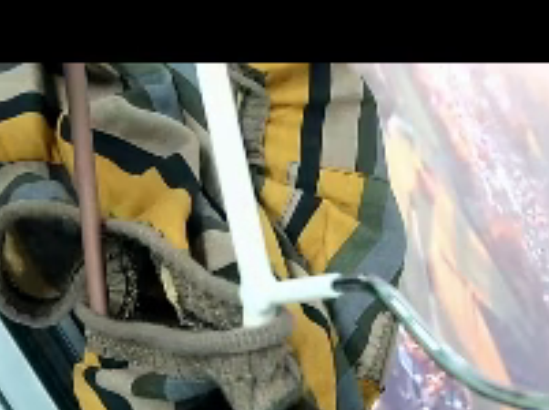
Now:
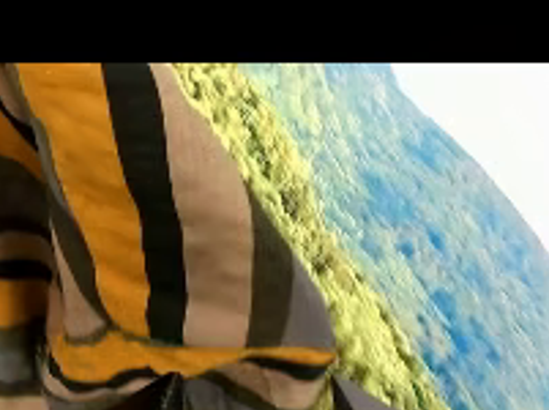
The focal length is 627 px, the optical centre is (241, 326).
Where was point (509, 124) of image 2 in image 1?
out of view
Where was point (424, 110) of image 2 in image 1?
out of view
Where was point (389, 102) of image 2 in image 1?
out of view
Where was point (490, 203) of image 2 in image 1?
out of view
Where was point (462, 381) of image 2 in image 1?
out of view
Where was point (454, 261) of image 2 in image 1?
out of view
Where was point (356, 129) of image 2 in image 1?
out of view
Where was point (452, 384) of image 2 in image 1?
out of view
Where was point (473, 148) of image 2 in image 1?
out of view
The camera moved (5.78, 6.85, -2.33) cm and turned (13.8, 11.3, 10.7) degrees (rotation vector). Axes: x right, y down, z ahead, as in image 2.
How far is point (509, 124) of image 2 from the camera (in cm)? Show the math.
In image 1: out of view, so can't triangulate
Estimated depth ≈ 58.9 cm
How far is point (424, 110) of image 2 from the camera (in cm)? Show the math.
In image 1: out of view, so can't triangulate
Estimated depth ≈ 57.4 cm
